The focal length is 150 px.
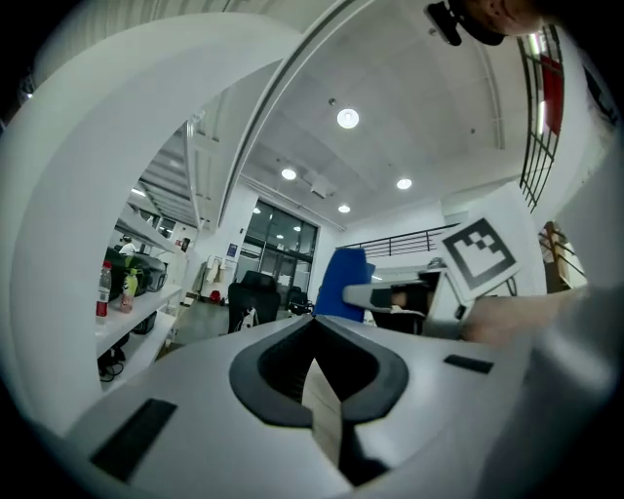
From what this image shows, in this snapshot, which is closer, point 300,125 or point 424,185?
point 300,125

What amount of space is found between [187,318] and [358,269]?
3.937 meters

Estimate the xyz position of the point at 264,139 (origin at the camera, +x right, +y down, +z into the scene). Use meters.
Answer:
(-1.722, -3.896, 4.619)

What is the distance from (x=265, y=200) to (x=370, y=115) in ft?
16.255

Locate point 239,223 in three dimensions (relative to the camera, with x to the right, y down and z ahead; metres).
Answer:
(-2.697, -0.812, 5.163)

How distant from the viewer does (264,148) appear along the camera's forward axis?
4.967 metres

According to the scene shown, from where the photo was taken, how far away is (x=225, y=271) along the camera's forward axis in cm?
462.3

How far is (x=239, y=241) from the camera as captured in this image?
5.065 m

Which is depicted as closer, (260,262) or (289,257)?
(260,262)

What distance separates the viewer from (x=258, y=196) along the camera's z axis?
19.018 feet

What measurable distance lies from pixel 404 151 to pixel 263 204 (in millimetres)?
5869

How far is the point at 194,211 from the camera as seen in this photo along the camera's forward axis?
3.807 feet

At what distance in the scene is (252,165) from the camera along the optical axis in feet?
17.972

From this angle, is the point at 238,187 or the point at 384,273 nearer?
the point at 238,187

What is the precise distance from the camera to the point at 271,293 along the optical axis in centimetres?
137.0

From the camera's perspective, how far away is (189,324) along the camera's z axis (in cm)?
223.9

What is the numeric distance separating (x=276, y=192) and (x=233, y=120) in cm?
489.1
